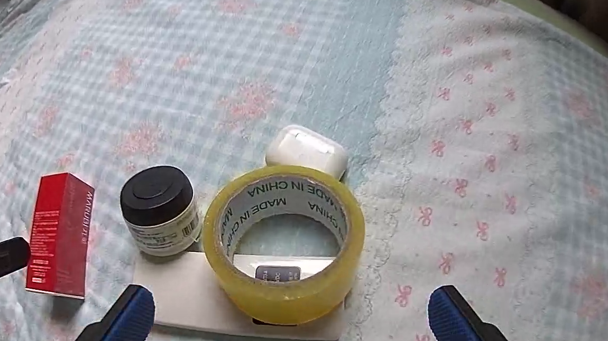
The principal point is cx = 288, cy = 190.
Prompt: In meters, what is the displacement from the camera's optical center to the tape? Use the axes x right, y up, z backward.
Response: (-0.009, 0.004, -0.220)

